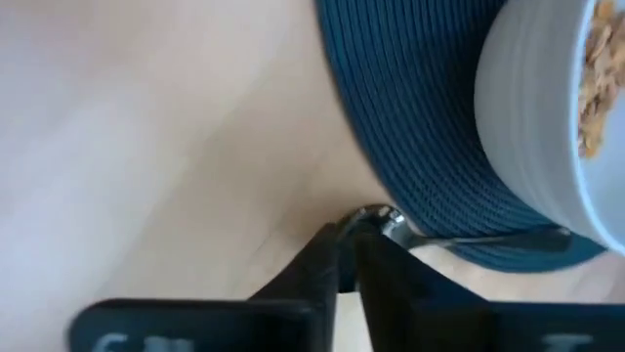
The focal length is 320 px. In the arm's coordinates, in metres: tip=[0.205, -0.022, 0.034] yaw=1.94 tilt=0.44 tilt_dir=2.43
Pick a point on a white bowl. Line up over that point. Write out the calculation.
White bowl: at (571, 187)
Where the gripper would land: (300, 206)
Offset right in the picture: about 0.078 m
Offset up in the picture: about 0.015 m
Picture right, in the arm's axes = (cos(yaw), sin(yaw)) = (cos(1.94), sin(1.94)) = (-0.361, 0.933)
Picture up, in the arm's axes = (-sin(yaw), cos(yaw)) = (-0.933, -0.361)
Move = offset right * picture right + offset up * picture up = 0.078 * (-0.361, 0.933) + 0.015 * (-0.933, -0.361) = (-0.042, 0.067) m
New position = tip + move = (0.205, -0.022) + (-0.042, 0.067) = (0.163, 0.045) m
Distance to move = sqrt((-0.042)^2 + 0.067^2) = 0.079 m
Already lined up (within 0.02 m)? 0.079 >= 0.02, so no
